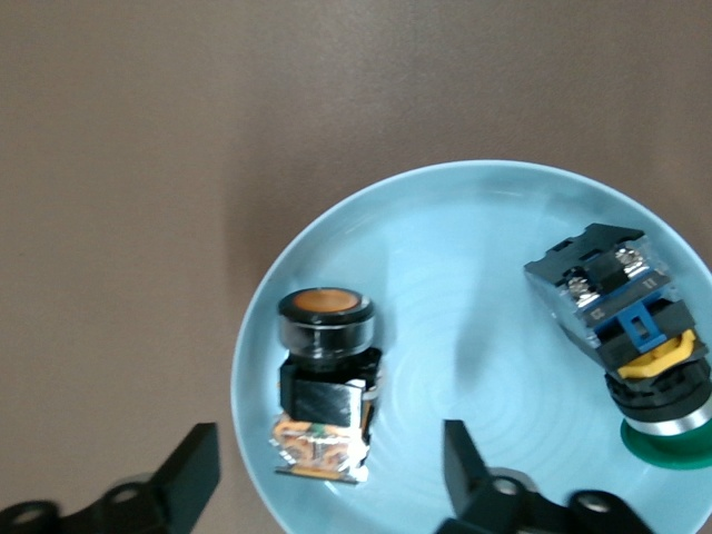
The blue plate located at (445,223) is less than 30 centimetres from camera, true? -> yes
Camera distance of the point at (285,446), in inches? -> approximately 6 inches
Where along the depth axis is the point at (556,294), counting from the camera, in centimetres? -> approximately 14 centimetres
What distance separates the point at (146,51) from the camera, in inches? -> approximately 6 inches
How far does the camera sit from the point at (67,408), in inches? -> approximately 8 inches
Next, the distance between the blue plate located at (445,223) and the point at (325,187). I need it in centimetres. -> approximately 5 centimetres
